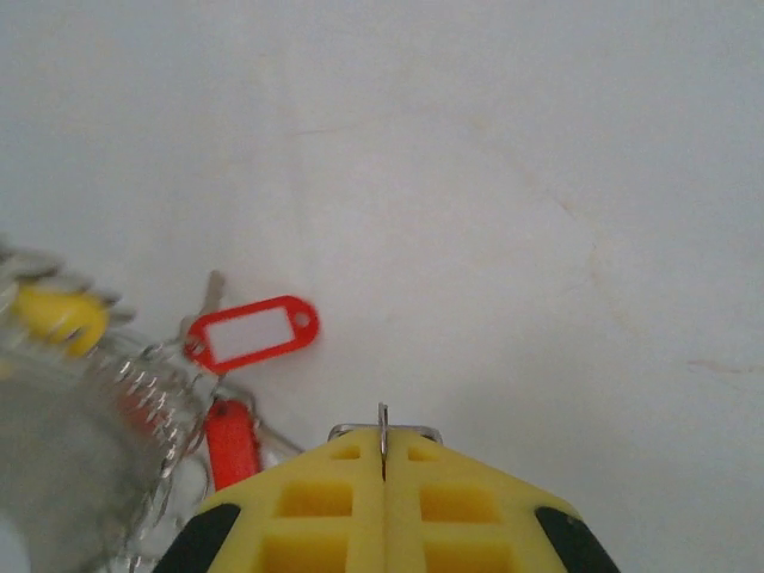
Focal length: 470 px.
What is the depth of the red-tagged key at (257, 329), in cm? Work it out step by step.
Real size: about 4.9 cm
Endpoints: (187, 353), (315, 311)
Size in the image = sqrt((315 - 187)^2 + (353 - 311)^2) = 135 px
Distance from the camera = focal length * real size / size in the image = 470 * 4.9 / 135 = 17.1 cm
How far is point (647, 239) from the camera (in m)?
0.155
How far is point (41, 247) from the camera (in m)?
0.246
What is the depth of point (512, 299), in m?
0.166
